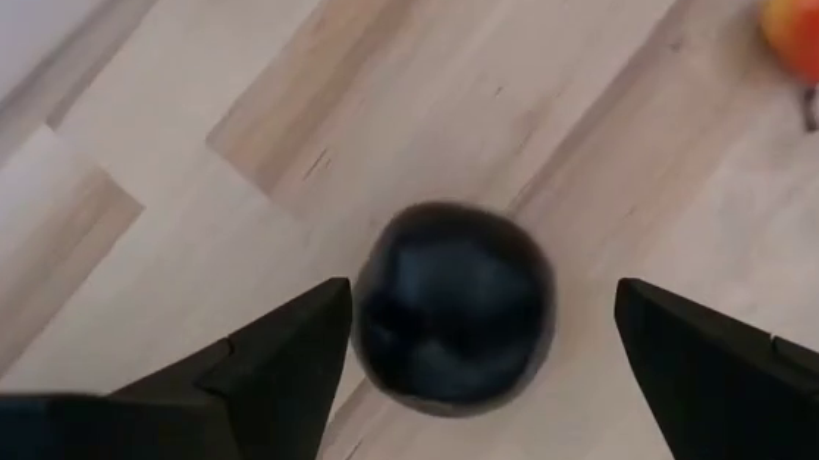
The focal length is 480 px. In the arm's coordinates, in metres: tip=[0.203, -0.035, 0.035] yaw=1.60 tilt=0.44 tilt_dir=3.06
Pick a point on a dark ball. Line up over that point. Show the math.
Dark ball: pixel (452, 304)
Spot straight below the gripper: (482, 300)
Offset right in the image ≈ -0.008 m
Offset up in the image ≈ -0.001 m
Image right, in the arm's axes = (cos(yaw), sin(yaw)) = (cos(1.60), sin(1.60)) = (-0.029, 1.000)
Image up, in the arm's axes = (-sin(yaw), cos(yaw)) = (-1.000, -0.029)
Move = offset right × image right + offset up × image up = -0.008 × (-0.029, 1.000) + (-0.001) × (-1.000, -0.029) = (0.001, -0.008) m
Target = tip + move = (0.203, -0.035) + (0.001, -0.008) = (0.204, -0.043) m
Length of the move = √(0.001² + (-0.008)²) = 0.008 m
Already lined up (within 0.02 m)? 0.008 < 0.02, so yes
